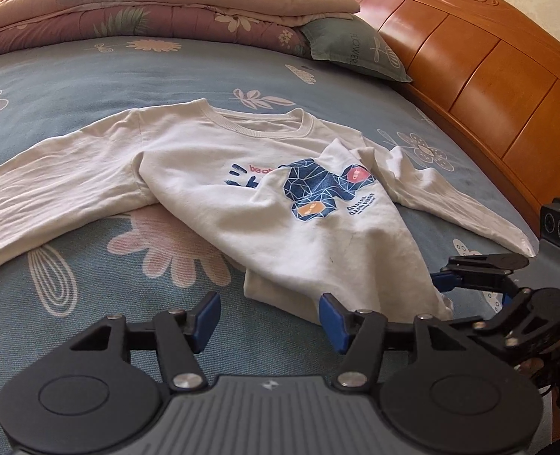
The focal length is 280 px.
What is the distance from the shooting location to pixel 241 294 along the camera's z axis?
200 millimetres

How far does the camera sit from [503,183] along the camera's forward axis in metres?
0.655

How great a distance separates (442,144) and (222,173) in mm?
697

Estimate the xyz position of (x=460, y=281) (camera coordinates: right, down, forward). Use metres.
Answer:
(0.169, 0.049, 0.218)

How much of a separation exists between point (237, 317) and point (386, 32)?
133.0cm

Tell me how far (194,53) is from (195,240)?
22.95 inches

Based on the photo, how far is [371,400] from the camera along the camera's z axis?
0.170ft

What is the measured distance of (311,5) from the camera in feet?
2.459

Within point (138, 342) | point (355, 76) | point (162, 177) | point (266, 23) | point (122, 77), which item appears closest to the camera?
point (138, 342)

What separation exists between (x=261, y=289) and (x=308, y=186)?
10.5 cm

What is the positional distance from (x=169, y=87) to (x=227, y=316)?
1.296ft

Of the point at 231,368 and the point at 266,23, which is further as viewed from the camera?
the point at 266,23

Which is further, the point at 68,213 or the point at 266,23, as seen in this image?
the point at 266,23

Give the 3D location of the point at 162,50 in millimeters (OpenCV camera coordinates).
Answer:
(-280, -434, 538)

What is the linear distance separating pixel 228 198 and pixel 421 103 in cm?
98.6

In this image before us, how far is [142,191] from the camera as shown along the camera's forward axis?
223 millimetres

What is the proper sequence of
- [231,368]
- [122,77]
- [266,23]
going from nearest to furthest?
[231,368] < [122,77] < [266,23]

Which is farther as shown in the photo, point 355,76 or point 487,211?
point 355,76

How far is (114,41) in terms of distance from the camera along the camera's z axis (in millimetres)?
532

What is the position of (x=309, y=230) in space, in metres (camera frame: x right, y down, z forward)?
(0.020, 0.002, 0.192)

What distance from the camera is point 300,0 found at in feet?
2.379

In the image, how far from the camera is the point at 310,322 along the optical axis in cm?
20.1

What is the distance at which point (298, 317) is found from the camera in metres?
0.201
